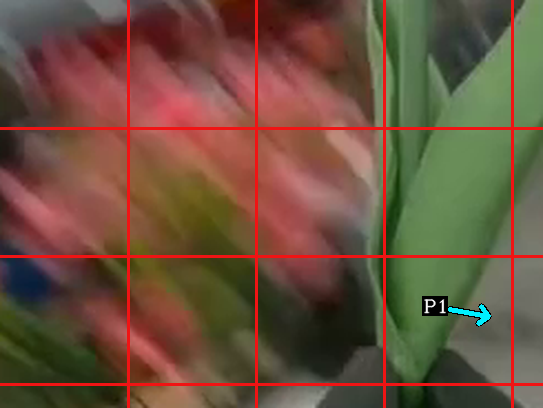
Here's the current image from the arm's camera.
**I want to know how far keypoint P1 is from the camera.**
2457mm

